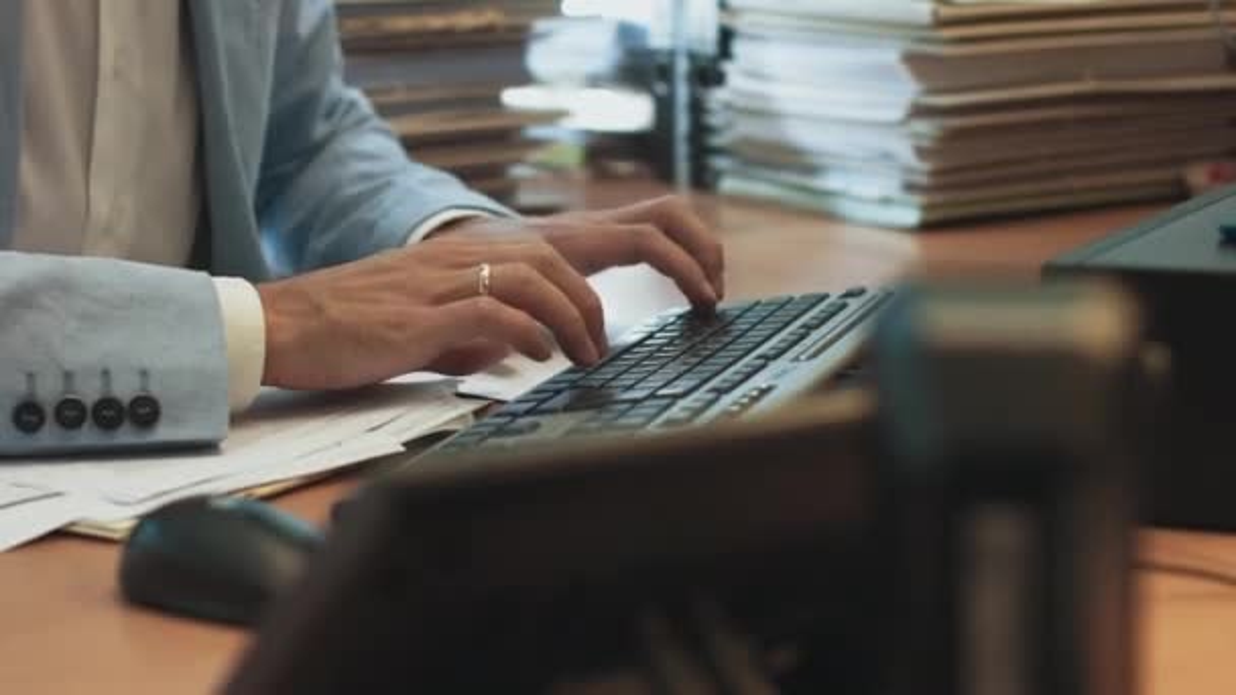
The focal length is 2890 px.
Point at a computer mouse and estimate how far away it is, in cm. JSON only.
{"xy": [214, 557], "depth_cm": 138.2}
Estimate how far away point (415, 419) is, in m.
1.725
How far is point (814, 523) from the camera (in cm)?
101.7
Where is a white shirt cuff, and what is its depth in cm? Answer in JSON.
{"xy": [242, 340], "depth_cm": 173.0}
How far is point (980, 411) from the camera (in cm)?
89.6
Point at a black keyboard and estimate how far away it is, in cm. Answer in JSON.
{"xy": [688, 370], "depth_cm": 166.6}
